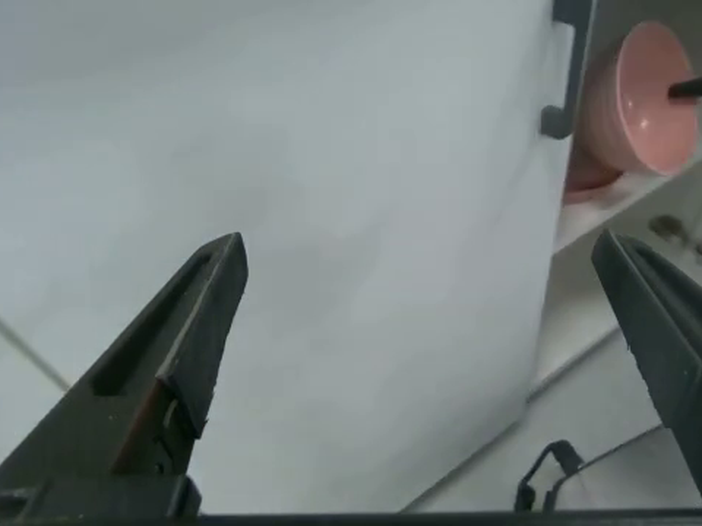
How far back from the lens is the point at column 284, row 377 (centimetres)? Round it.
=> 34 cm from the camera.
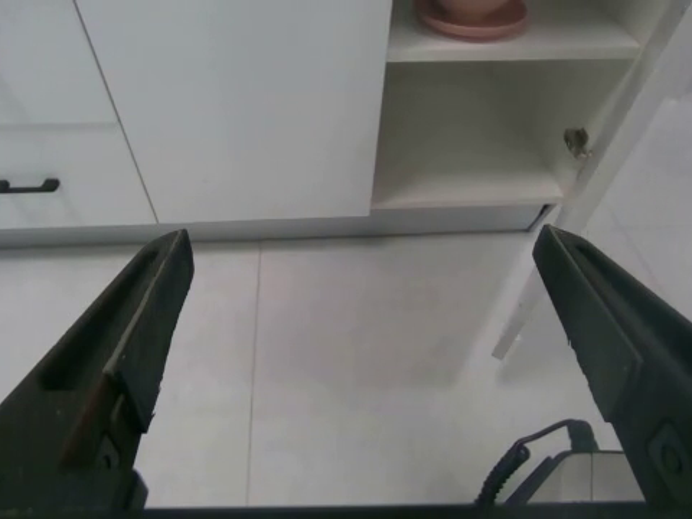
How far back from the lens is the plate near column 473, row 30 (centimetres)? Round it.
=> 70 cm from the camera.
